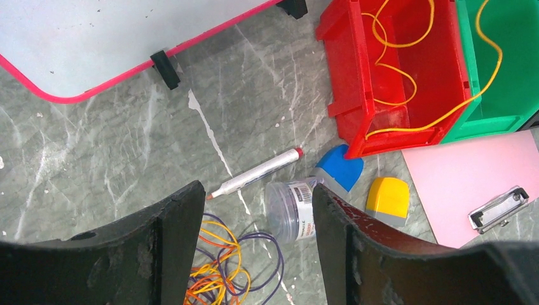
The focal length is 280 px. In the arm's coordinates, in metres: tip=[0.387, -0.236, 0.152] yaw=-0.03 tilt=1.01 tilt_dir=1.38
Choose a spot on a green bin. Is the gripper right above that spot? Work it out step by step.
Green bin: pixel (496, 124)
Spot straight below the gripper: (230, 184)
Offset right in the image ≈ 0.314 m
Offset up in the image ≈ 0.073 m
Image right, in the arm's axes = (cos(yaw), sin(yaw)) = (cos(-0.03), sin(-0.03)) = (1.000, -0.030)
Image up, in the arm's axes = (-sin(yaw), cos(yaw)) = (0.030, 1.000)
Move = offset right * image right + offset up * image up = 0.314 * (1.000, -0.030) + 0.073 * (0.030, 1.000) = (0.316, 0.064) m
Target = tip + move = (0.387, -0.236) + (0.316, 0.064) = (0.703, -0.172) m
Distance to move = sqrt(0.316^2 + 0.064^2) = 0.322 m
Lined up (within 0.02 m)? 0.322 >= 0.02, so no
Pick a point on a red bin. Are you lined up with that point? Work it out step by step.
Red bin: pixel (347, 108)
Spot straight below the gripper: (230, 184)
Offset right in the image ≈ 0.111 m
Offset up in the image ≈ 0.076 m
Image right, in the arm's axes = (cos(yaw), sin(yaw)) = (cos(-0.03), sin(-0.03)) = (1.000, -0.030)
Image up, in the arm's axes = (-sin(yaw), cos(yaw)) = (0.030, 1.000)
Move = offset right * image right + offset up * image up = 0.111 * (1.000, -0.030) + 0.076 * (0.030, 1.000) = (0.113, 0.073) m
Target = tip + move = (0.387, -0.236) + (0.113, 0.073) = (0.500, -0.163) m
Distance to move = sqrt(0.113^2 + 0.073^2) = 0.135 m
Lined up (within 0.02 m)? 0.135 >= 0.02, so no
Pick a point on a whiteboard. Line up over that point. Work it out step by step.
Whiteboard: pixel (95, 38)
Spot straight below the gripper: (230, 184)
Offset right in the image ≈ -0.113 m
Offset up in the image ≈ 0.113 m
Image right, in the arm's axes = (cos(yaw), sin(yaw)) = (cos(-0.03), sin(-0.03)) = (1.000, -0.030)
Image up, in the arm's axes = (-sin(yaw), cos(yaw)) = (0.030, 1.000)
Move = offset right * image right + offset up * image up = -0.113 * (1.000, -0.030) + 0.113 * (0.030, 1.000) = (-0.110, 0.116) m
Target = tip + move = (0.387, -0.236) + (-0.110, 0.116) = (0.277, -0.120) m
Distance to move = sqrt((-0.110)^2 + 0.116^2) = 0.160 m
Lined up already (within 0.02 m)? 0.160 >= 0.02, so no
